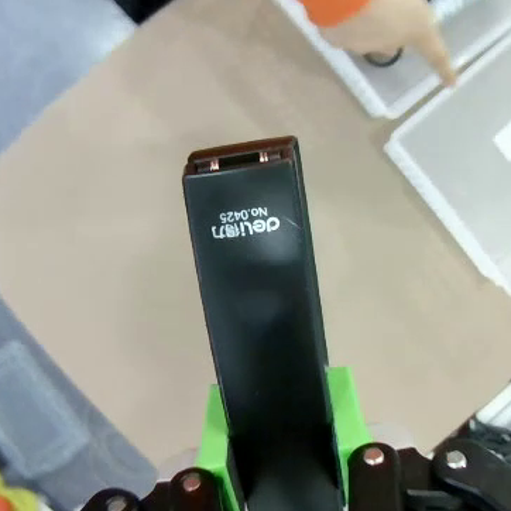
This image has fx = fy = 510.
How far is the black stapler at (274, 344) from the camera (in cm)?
11.7
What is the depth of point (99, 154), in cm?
52.5
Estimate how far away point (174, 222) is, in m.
0.538
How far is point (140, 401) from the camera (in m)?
0.558
